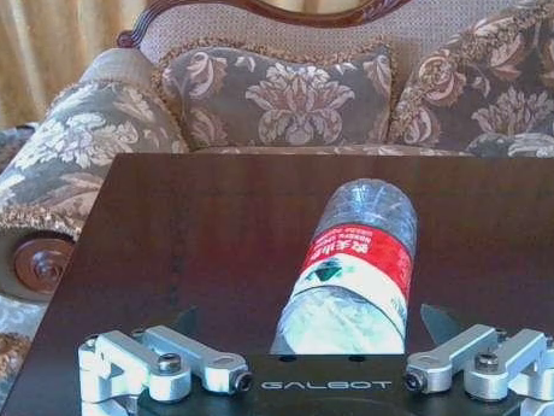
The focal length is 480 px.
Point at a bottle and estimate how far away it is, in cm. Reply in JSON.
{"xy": [348, 303], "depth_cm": 22.6}
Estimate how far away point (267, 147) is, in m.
1.351
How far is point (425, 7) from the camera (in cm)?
151.6
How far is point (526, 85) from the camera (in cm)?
138.5
